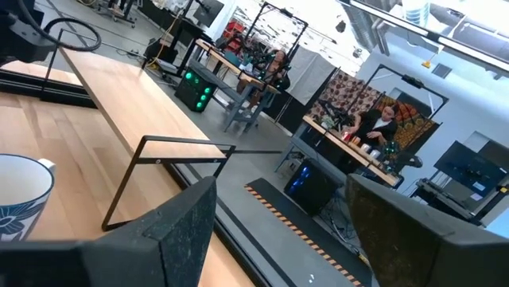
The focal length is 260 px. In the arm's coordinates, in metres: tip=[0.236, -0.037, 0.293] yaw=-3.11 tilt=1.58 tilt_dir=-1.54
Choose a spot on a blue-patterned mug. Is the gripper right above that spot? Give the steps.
Blue-patterned mug: at (27, 174)
Spot straight below the gripper: below the image
Gap right in the image ≈ -0.198 m
Gap up in the image ≈ 0.171 m
Image right, in the arm's axes = (cos(yaw), sin(yaw)) = (cos(-3.11), sin(-3.11)) = (-1.000, -0.032)
Image up, in the arm's axes = (-sin(yaw), cos(yaw)) = (0.032, -1.000)
Move = gap right × image right + gap up × image up = -0.198 × (-1.000, -0.032) + 0.171 × (0.032, -1.000) = (0.203, -0.165) m
New position = tip + move = (0.236, -0.037) + (0.203, -0.165) = (0.439, -0.202) m
Distance to move = √(0.203² + (-0.165)²) = 0.262 m
Lined up (within 0.02 m)? 0.262 ≥ 0.02, so no
